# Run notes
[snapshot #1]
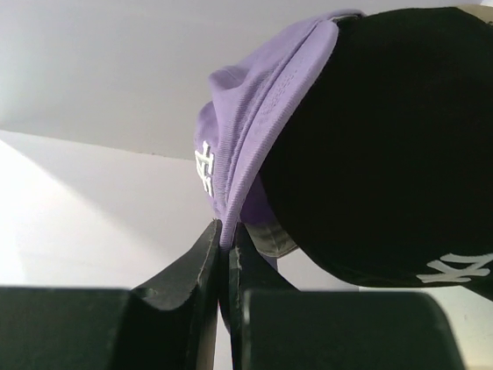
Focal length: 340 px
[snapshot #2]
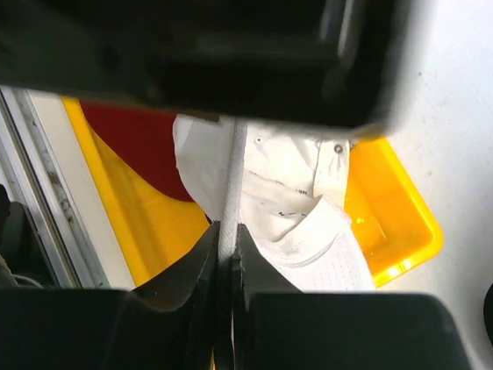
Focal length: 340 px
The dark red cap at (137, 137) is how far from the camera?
~32.5 centimeters
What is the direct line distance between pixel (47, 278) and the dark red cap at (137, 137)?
~15.6 centimeters
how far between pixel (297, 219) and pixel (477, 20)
~39.8 centimeters
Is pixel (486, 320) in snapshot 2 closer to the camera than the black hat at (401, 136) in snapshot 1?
no
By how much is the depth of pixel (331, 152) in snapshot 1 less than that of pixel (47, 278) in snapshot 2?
12.4 centimeters
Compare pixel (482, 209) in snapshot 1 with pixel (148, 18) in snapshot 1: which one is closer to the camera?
pixel (482, 209) in snapshot 1
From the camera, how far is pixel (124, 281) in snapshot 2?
~32.1 centimeters
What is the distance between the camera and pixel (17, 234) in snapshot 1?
~76.1 centimeters
